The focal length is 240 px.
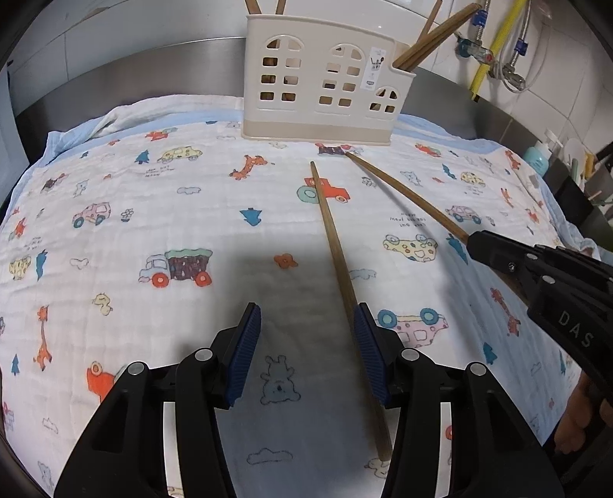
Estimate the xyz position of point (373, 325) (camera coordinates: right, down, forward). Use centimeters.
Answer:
(2.9, 3.4, 9.8)

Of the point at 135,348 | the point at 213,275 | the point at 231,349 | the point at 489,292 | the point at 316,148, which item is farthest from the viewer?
the point at 316,148

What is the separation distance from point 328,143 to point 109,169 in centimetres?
25.5

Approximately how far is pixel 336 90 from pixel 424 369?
25.1cm

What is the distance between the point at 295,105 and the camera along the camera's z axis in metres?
0.218

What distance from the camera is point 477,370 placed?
60mm

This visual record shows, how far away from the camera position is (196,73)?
24.4cm

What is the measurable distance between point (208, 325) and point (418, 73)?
0.466 meters

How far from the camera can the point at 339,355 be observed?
0.398 feet

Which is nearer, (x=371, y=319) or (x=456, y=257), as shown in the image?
(x=371, y=319)

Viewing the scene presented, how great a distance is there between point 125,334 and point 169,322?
0.104 ft

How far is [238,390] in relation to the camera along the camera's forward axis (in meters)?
0.070

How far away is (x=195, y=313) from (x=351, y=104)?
24.9cm

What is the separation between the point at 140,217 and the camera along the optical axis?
156mm

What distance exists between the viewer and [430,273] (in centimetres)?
16.4

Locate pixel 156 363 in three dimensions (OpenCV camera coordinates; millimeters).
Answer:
(-82, 63, 100)

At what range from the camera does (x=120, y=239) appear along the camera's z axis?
0.462 feet

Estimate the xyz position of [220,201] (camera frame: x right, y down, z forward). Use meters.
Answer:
(-0.067, -0.037, 0.177)

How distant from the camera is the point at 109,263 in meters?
0.127

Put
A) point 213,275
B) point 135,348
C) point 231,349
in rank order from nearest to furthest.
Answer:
point 231,349, point 135,348, point 213,275

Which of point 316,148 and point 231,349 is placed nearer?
point 231,349

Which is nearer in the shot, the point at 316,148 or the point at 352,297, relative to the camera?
the point at 352,297

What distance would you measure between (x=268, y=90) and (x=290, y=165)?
8.5 cm
